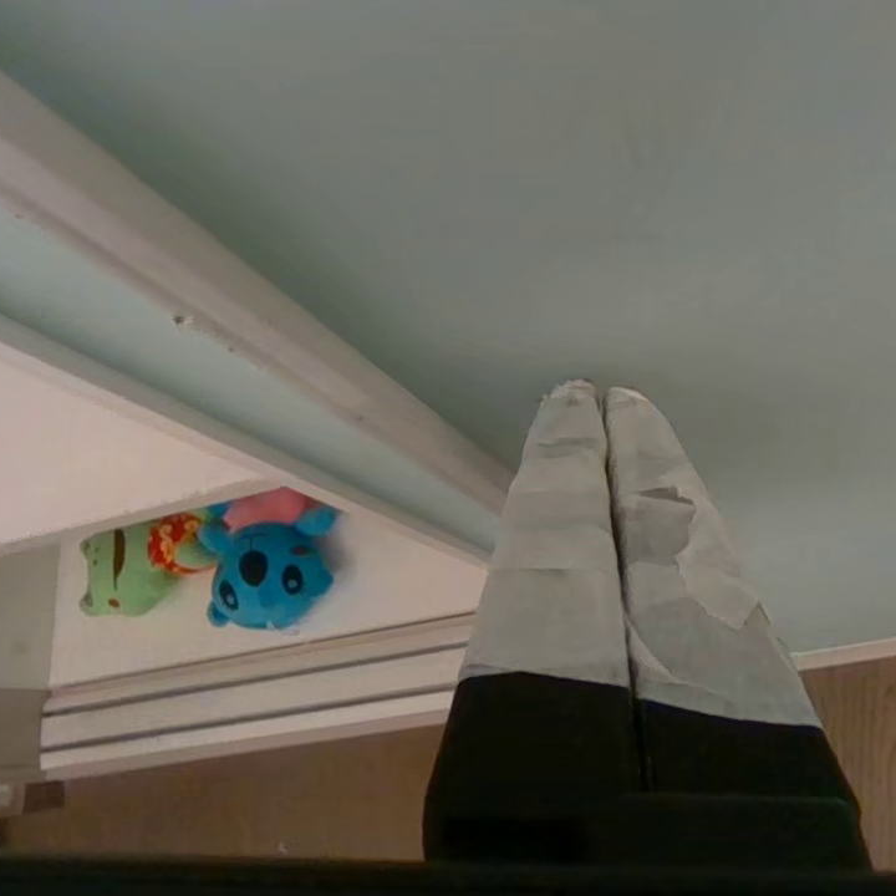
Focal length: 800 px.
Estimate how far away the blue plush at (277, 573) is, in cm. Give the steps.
True span ≈ 12.0 cm
Endpoints: (215, 573), (330, 573)
Apparent span = 330 - 215 = 115 px
Distance = focal length · true span / apparent span = 800 · 12.0 / 115 = 83.5 cm
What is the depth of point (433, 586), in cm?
88.3
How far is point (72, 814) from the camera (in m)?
1.03
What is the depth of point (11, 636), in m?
0.97
